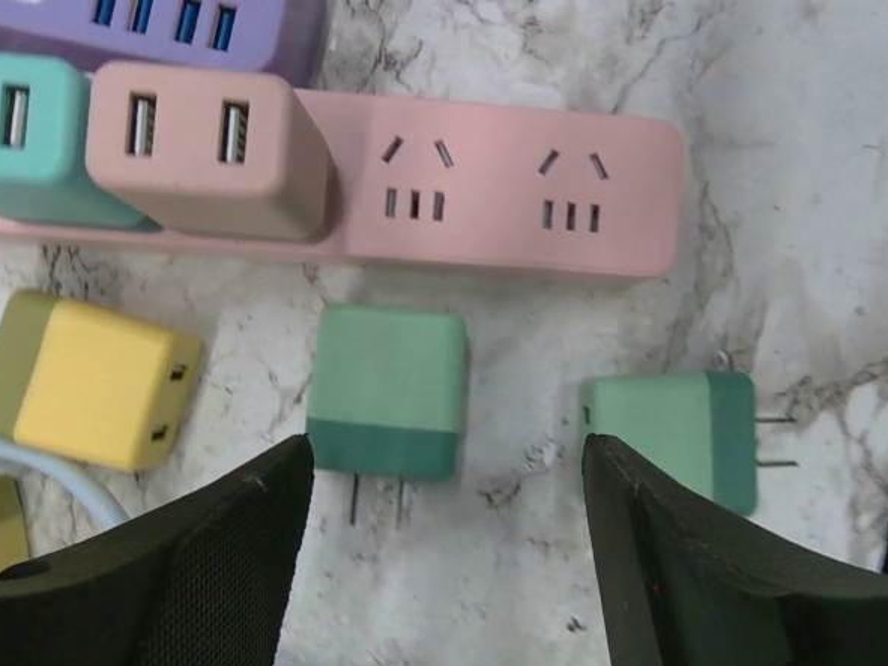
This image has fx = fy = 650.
Find the true width of the green cube at [391, 367]. Answer in centimetres. Round it. Spell it out.
Answer:
Four centimetres.
Quick one: depth of the green cube at [391, 367] in centimetres? Round it. Spell it out.
Answer:
Seventeen centimetres.
